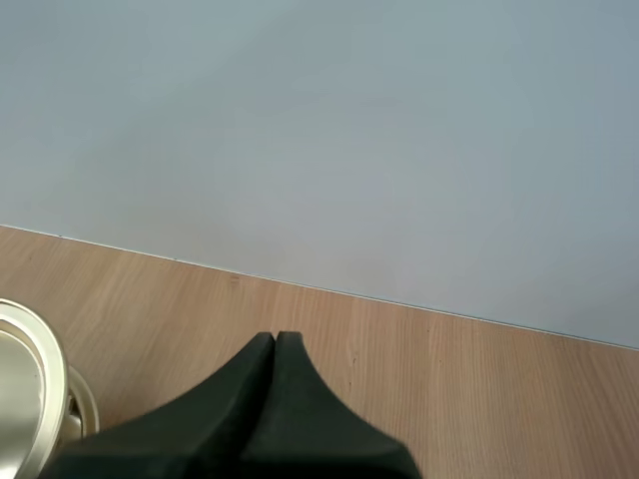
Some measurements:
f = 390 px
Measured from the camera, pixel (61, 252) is 43 cm away.
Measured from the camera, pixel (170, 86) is 27 cm away.
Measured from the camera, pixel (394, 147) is 27 cm away.
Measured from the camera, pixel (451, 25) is 21 cm away.
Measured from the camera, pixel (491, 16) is 20 cm away.
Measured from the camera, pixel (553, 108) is 23 cm away.
